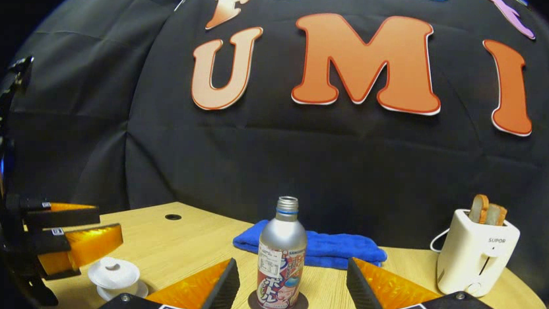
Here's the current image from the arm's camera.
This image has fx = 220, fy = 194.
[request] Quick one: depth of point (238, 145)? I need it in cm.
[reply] 57.4 cm from the camera.
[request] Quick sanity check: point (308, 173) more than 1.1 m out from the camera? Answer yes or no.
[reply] no
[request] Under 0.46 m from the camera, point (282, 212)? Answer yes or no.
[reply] yes
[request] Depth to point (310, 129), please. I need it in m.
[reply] Roughly 0.485 m from the viewpoint.
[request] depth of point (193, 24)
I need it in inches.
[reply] The camera is 28.2 in from point (193, 24).
